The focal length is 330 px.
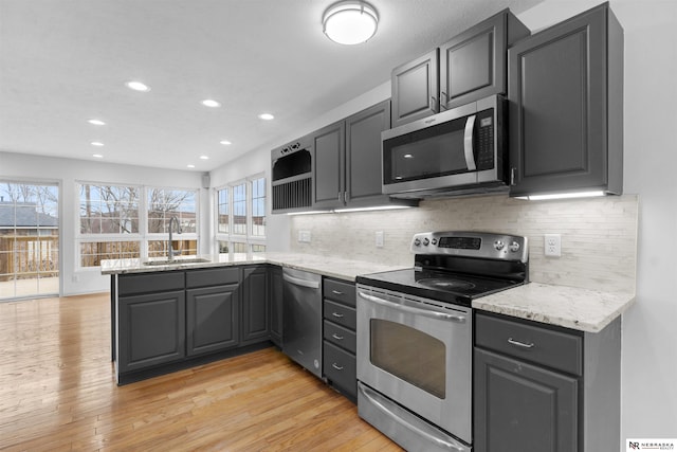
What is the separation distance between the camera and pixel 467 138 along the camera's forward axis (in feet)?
5.44

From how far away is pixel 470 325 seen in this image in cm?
147

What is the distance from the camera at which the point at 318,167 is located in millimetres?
3045

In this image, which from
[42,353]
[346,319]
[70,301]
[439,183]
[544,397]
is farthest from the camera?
[70,301]

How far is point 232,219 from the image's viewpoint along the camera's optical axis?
20.4 ft

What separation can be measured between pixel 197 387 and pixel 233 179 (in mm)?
4150

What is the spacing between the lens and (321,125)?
144 inches

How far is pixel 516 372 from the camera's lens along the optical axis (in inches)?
52.2

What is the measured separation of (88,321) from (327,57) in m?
4.33

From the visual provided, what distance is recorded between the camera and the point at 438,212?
2381 millimetres

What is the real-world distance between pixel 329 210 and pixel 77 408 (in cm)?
229

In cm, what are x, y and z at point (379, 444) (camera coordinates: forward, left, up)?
(184, -23, -122)

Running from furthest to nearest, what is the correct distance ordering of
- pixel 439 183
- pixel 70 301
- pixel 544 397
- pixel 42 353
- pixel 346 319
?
pixel 70 301 > pixel 42 353 > pixel 346 319 > pixel 439 183 > pixel 544 397

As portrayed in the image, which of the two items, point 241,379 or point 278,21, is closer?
point 278,21

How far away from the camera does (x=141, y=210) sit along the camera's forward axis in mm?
6477

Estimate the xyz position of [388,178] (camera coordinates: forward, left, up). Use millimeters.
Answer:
(2205, -337, 319)

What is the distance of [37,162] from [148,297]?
15.7 ft

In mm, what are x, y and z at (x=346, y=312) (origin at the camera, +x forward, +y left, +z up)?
(2244, -54, -591)

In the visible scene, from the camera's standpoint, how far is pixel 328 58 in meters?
2.42

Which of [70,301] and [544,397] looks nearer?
[544,397]

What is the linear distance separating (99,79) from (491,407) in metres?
3.55

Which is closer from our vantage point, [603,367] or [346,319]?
[603,367]

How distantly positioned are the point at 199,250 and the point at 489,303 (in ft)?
22.4
